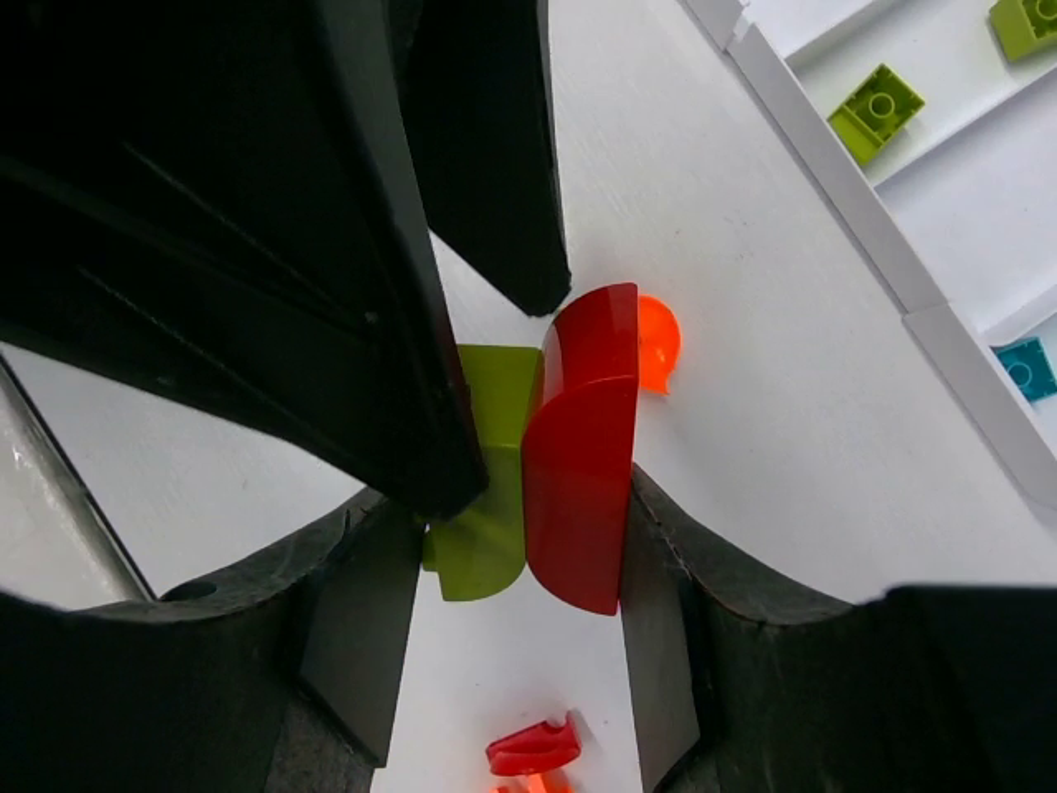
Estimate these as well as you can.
- Is the red block located at x=578, y=441 more than 0.34 inches in width? Write 1 for yes and 0 for no.
= 1
- Camera-relative depth: does the orange cap located at x=658, y=326 move closer or farther to get to the red block located at x=578, y=441?
= closer
